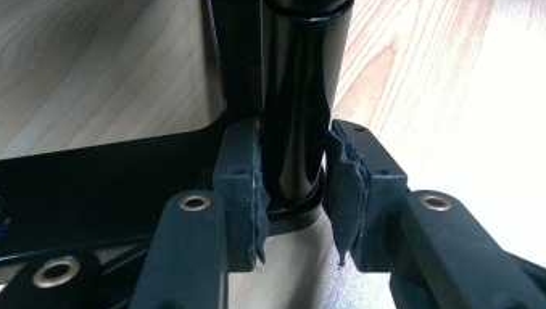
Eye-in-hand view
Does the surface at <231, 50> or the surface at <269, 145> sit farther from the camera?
the surface at <231, 50>
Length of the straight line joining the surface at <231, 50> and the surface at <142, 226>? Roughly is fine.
0.07 m
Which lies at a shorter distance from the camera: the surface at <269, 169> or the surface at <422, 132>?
the surface at <269, 169>
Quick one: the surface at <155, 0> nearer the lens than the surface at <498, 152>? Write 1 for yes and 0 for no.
0
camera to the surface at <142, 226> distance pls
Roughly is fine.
0.10 m
